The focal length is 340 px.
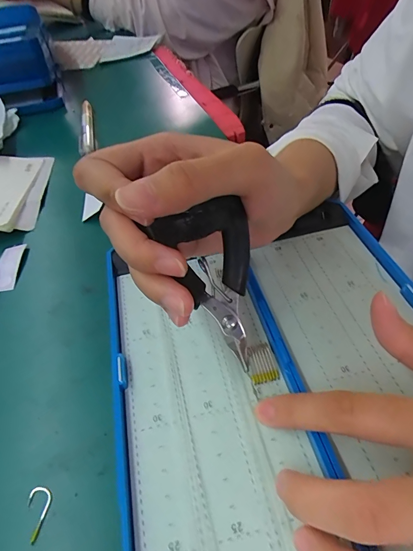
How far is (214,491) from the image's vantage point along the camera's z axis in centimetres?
14.6

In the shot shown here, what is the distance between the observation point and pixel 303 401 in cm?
14.7

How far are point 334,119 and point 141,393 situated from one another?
248 millimetres

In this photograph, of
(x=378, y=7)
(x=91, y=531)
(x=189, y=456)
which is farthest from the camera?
(x=378, y=7)

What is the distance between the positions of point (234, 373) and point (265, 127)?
840 millimetres

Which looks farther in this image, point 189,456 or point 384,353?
point 384,353

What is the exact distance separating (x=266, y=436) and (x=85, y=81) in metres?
0.63

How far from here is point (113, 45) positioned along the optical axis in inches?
24.50

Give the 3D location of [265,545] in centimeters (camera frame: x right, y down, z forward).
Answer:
(2.3, 10.4, 13.2)

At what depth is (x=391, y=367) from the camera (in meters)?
0.17

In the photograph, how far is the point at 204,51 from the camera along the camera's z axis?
74.0 cm

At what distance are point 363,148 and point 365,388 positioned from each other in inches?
7.20

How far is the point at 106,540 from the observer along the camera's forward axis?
464 mm

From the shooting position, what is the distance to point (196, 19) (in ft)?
2.24

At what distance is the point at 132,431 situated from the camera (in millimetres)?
165

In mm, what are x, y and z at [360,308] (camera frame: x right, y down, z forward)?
(89, 19, 199)

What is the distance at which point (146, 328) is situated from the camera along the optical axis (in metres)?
0.21

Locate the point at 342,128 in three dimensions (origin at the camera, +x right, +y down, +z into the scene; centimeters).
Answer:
(10.7, -11.5, 26.8)

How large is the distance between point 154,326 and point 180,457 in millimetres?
75

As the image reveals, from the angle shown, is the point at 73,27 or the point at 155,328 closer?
the point at 155,328

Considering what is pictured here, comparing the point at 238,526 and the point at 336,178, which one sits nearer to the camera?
the point at 238,526

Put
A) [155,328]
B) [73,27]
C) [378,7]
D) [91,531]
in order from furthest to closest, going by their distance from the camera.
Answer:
[378,7] → [73,27] → [91,531] → [155,328]

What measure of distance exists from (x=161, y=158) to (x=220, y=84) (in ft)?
2.62
